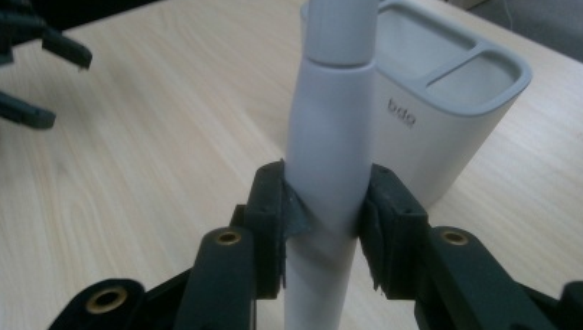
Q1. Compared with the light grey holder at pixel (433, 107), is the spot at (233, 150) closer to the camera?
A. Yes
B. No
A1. B

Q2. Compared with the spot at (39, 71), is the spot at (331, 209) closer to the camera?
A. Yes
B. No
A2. A

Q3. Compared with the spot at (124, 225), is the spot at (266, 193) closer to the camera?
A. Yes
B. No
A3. A

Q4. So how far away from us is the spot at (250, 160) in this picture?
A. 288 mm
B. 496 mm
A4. A

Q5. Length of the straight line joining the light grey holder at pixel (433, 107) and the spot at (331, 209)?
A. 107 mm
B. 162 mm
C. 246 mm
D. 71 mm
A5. A

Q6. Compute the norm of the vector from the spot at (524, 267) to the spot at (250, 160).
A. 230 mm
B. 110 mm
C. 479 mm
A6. A

